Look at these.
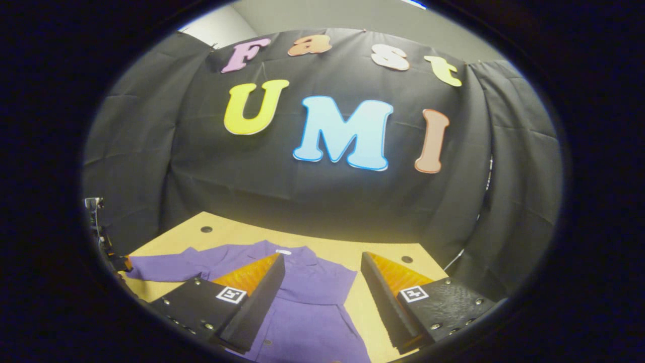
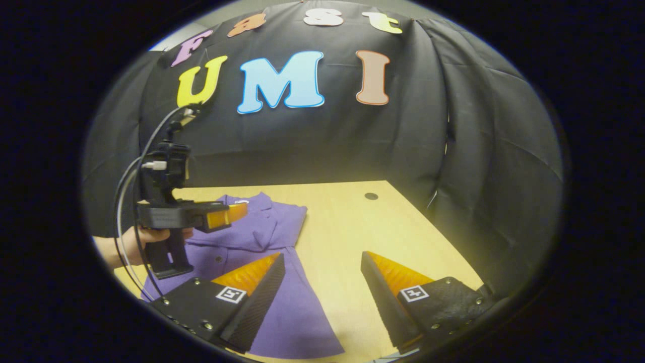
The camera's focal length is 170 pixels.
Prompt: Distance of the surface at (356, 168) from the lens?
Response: 27 in

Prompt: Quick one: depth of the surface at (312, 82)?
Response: 20 in

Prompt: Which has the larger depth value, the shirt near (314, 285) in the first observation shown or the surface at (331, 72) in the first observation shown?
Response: The surface at (331, 72) in the first observation shown

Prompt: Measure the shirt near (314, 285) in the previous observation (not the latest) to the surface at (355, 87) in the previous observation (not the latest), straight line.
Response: 31 in

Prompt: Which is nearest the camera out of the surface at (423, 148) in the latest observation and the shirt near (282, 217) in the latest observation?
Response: The shirt near (282, 217) in the latest observation

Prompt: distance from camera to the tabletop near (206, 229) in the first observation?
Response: 21 in

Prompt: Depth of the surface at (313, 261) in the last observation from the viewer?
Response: 12 in

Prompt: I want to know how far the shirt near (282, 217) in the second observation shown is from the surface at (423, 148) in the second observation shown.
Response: 25 in

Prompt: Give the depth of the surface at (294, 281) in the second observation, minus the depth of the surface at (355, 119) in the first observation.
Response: -12 in

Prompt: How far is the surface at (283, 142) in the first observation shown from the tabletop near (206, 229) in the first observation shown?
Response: 20 in

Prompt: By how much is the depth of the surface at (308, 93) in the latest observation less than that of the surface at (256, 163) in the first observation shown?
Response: 4 in

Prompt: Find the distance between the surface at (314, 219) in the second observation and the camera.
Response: 18 in

